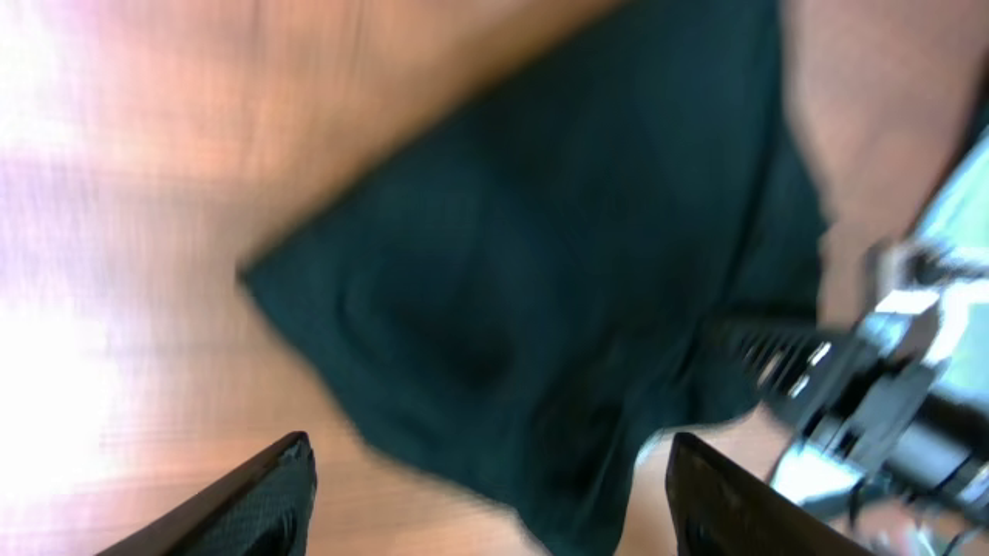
### The dark cloth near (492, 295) closer than 30 centimeters to the fingertips?
A: Yes
B: No
A

